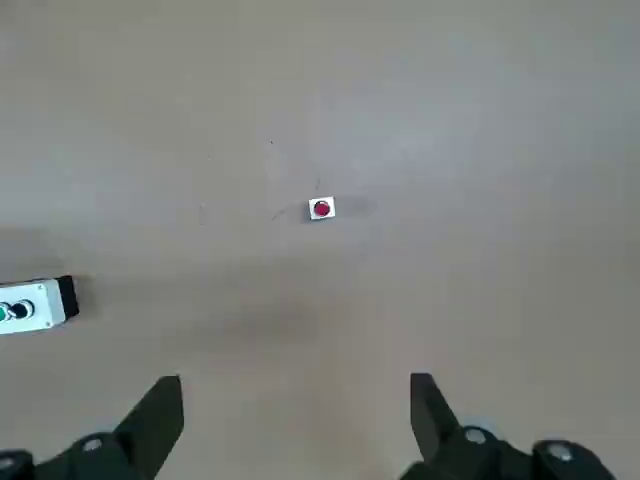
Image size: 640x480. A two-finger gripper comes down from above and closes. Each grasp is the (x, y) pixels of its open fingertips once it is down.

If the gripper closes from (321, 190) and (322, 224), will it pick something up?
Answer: Yes

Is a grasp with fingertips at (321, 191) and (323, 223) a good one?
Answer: Yes

